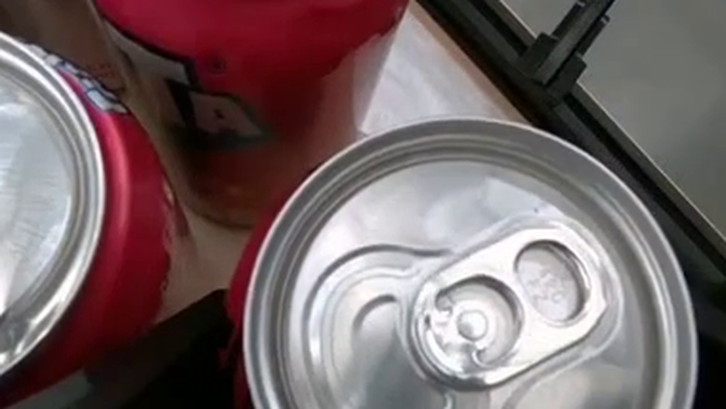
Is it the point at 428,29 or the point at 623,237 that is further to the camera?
the point at 428,29

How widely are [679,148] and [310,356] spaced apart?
4.810 feet

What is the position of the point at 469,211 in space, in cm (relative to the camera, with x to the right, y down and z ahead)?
(1.4, 0.1, 8.4)

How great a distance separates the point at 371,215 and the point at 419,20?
23.2 centimetres

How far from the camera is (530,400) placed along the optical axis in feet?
0.246

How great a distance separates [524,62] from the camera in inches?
11.10

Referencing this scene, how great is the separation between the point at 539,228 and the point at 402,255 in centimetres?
1.8

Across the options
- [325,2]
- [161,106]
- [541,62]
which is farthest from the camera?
[541,62]

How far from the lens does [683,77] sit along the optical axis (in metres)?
1.413

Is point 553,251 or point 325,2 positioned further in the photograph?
point 325,2

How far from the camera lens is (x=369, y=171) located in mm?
86

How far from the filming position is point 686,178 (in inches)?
52.64

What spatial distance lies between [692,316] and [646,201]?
20.5 centimetres

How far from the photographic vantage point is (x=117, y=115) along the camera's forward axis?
9.5cm

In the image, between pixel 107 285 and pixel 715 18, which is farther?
pixel 715 18

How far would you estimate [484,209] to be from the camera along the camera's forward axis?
0.084m

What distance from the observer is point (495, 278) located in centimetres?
7.7

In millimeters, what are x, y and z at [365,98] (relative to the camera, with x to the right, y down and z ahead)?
(1, -25, 147)

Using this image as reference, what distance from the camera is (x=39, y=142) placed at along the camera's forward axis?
84 millimetres

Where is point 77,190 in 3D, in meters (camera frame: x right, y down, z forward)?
(-0.038, -0.002, 0.082)

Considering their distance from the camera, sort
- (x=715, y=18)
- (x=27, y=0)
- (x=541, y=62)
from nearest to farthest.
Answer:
(x=27, y=0) < (x=541, y=62) < (x=715, y=18)

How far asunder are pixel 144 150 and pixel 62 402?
0.042 metres

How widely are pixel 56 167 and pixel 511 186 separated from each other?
0.201 ft
